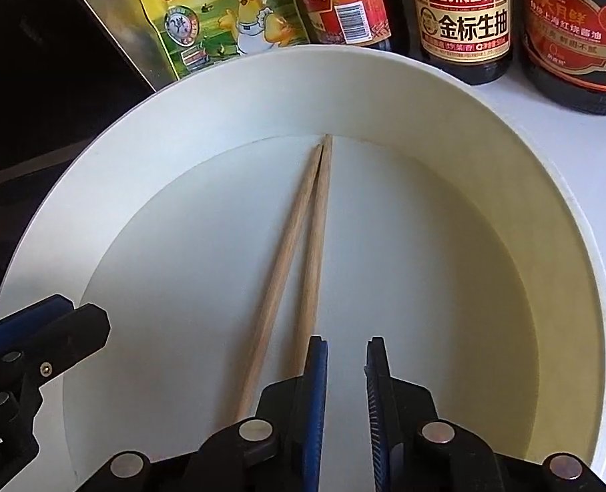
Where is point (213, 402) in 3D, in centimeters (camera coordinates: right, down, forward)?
(-4.3, 7.2, 17.9)

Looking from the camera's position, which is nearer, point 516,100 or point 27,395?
point 27,395

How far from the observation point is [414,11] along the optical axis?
23.3 cm

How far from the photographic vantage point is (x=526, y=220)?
0.14m

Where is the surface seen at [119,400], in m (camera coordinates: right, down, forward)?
(-0.103, 0.083, 0.198)

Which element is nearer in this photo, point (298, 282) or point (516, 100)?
point (298, 282)

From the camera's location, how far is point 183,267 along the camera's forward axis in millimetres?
222

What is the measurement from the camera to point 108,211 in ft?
0.80

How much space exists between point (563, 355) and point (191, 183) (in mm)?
221

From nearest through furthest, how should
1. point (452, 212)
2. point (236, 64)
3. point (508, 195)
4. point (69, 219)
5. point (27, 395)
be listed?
point (27, 395) < point (508, 195) < point (452, 212) < point (236, 64) < point (69, 219)

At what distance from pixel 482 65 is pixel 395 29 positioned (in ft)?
0.20

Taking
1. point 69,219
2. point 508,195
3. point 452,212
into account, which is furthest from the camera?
point 69,219

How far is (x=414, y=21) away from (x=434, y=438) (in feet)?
0.85

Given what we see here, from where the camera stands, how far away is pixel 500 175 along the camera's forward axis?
0.15 metres

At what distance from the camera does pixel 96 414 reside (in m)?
0.20

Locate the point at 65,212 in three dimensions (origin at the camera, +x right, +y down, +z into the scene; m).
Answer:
(-0.147, -0.021, 0.223)

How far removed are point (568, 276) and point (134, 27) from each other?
334 millimetres

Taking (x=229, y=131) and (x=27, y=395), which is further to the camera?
(x=229, y=131)

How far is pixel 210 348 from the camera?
0.633ft

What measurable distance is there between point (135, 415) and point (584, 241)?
21.3 centimetres

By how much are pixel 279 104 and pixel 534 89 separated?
0.17 meters

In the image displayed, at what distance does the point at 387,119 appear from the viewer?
19.3 centimetres

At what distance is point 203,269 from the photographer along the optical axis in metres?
0.22
